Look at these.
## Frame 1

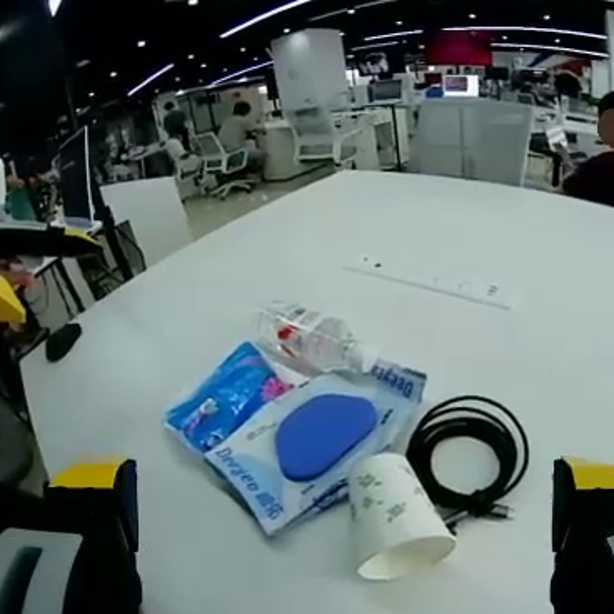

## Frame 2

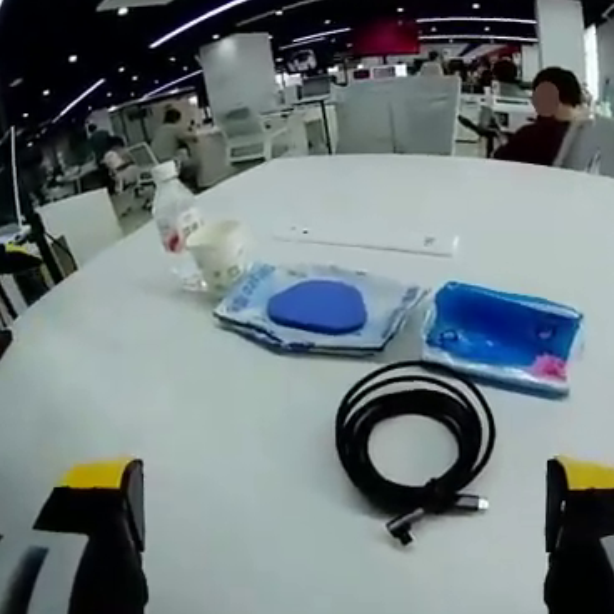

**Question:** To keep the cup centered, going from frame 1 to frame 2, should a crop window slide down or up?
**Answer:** Up.

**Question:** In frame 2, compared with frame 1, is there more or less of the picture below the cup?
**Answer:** More.

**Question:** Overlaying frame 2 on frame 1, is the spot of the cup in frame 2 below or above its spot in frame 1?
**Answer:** Above.

